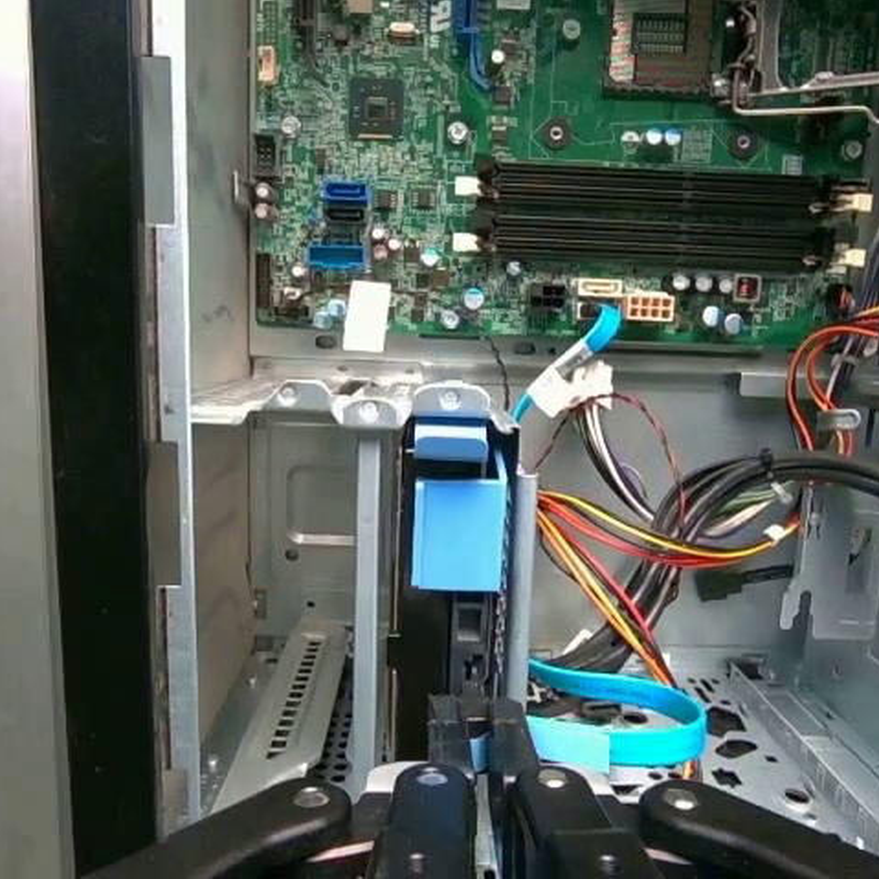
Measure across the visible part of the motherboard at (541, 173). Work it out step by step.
Real span ≈ 24.2 cm
Edge pixels: (252, 173), (861, 173)
Span in pixels = 861 - 252 = 609 px
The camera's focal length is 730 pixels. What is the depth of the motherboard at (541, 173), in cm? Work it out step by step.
Distance from the camera = focal length * real span / span in pixels = 730 * 24.2 / 609 = 29.0 cm
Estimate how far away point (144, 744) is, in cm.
15.7
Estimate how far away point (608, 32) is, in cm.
28.1
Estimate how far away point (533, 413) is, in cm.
31.2
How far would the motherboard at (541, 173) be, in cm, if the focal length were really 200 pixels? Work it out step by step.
Distance from the camera = focal length * real span / span in pixels = 200 * 24.2 / 609 = 7.9 cm
